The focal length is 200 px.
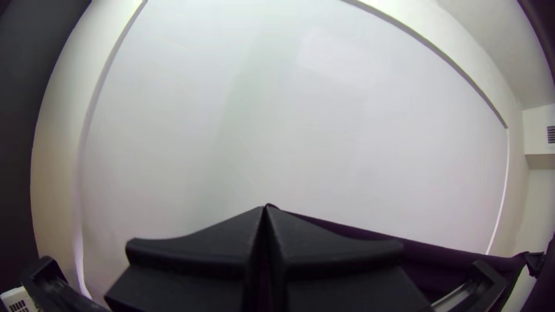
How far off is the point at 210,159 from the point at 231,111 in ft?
0.45

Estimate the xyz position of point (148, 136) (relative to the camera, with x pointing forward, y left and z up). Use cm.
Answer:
(50.6, 33.1, 6.7)

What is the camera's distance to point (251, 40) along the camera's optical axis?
512 mm

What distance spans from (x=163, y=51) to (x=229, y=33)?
0.726ft

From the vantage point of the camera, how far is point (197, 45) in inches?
20.27

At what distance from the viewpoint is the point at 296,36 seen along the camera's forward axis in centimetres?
51.0

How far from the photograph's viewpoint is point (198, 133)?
0.51 meters

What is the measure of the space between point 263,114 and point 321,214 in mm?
300

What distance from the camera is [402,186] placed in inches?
19.14

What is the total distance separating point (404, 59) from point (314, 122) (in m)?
0.44

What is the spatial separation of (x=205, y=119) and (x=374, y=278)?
521mm

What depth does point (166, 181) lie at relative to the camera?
1.648ft

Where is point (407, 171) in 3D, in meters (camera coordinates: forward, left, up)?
(0.487, -0.432, -0.035)

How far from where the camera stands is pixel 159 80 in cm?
51.1

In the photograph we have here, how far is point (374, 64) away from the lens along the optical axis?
50.0 centimetres

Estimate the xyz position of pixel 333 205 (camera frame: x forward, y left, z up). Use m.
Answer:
(0.493, -0.185, -0.120)

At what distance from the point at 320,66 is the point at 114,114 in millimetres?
661

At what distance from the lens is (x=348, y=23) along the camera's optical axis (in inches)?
20.00
